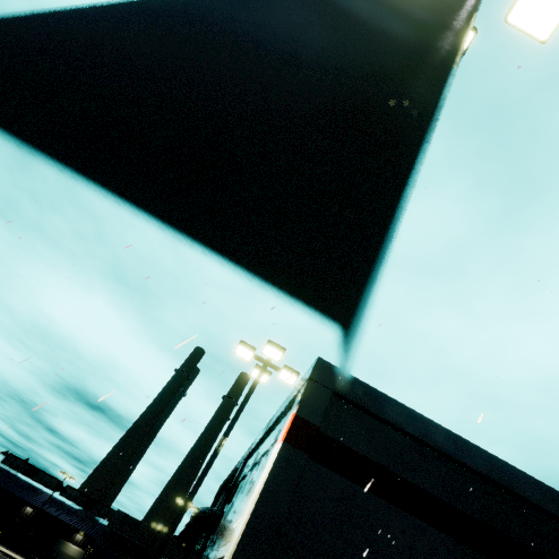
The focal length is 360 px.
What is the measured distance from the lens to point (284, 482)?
402 inches

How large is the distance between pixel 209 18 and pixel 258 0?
3.0 inches

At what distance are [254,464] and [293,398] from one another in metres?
5.30

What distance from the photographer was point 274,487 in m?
10.1

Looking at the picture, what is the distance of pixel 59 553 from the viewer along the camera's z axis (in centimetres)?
5903

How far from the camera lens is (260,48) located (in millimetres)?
214

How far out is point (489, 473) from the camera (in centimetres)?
1204

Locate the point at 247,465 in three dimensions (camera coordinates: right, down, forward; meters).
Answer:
(-1.68, 10.46, 19.64)

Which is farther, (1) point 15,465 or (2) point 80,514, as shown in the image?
(1) point 15,465

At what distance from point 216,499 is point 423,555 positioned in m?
22.2

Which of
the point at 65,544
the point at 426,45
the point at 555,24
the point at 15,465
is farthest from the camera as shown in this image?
the point at 15,465

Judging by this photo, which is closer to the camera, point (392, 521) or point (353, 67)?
point (353, 67)

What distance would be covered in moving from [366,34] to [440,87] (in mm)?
79

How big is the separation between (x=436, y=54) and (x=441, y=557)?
14.0 metres

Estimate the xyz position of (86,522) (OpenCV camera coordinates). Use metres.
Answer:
(-31.61, 40.67, 60.22)

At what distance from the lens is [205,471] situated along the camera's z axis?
10067 millimetres

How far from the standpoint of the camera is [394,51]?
0.30 m

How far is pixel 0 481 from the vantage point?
59690mm

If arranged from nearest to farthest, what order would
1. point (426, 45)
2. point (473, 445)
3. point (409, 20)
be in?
point (426, 45) → point (409, 20) → point (473, 445)

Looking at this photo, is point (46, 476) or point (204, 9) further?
point (46, 476)

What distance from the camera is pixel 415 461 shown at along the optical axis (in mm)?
11898

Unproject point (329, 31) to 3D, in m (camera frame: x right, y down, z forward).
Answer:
(0.04, -0.18, 0.28)

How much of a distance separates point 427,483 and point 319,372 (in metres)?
5.20
